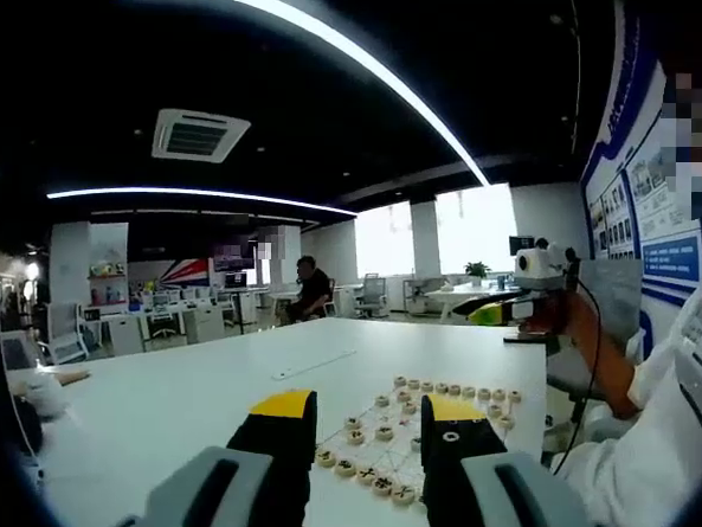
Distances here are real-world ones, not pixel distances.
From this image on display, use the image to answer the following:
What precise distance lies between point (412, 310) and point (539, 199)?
10.961ft

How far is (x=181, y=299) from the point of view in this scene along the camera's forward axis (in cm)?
443.6

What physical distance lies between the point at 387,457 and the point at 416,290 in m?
4.741

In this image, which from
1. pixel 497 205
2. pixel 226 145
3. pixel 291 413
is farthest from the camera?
pixel 497 205

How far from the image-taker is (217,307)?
2937 mm

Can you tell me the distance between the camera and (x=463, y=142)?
108.65 inches

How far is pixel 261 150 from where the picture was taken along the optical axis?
278.7 centimetres

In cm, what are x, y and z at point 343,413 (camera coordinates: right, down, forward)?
(-1.5, 27.0, 39.4)

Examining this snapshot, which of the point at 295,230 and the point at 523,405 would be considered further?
the point at 295,230

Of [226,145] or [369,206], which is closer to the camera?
[226,145]

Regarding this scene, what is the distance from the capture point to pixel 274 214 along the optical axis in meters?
5.894

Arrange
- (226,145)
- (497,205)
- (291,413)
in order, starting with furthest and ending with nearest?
(497,205), (226,145), (291,413)

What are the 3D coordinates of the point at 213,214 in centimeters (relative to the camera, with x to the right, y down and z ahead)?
(-322.8, -118.8, 519.7)

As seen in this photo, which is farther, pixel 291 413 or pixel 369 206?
pixel 369 206

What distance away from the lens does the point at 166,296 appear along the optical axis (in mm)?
4056

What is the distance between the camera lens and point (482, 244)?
4297 mm

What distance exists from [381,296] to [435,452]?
177.51 inches

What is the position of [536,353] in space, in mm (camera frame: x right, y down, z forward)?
(513, 239, 518)

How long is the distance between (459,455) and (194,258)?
5981mm

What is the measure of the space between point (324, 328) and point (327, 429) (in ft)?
2.688

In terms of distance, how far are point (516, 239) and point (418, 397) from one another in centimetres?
442.9

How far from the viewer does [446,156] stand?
3632 millimetres

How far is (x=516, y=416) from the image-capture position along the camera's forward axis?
0.286m
